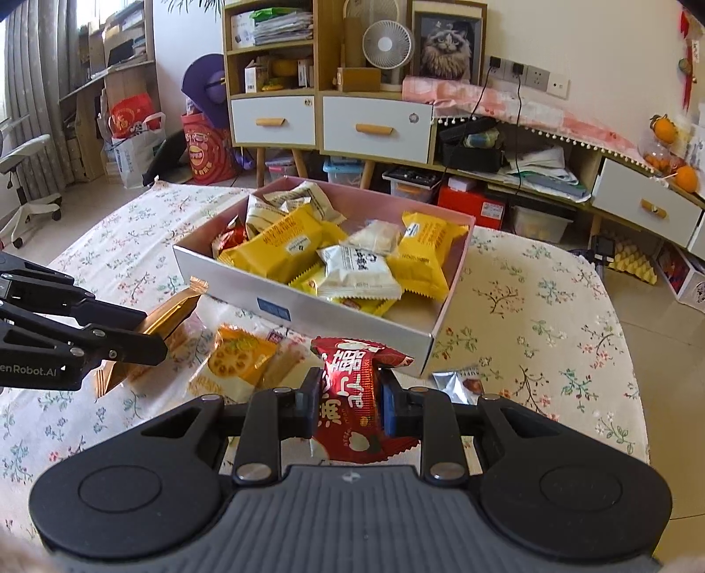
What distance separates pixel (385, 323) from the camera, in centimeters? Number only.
21

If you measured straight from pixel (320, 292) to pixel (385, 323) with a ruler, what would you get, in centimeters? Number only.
6

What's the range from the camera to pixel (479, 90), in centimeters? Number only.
81

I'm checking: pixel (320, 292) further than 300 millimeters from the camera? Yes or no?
no

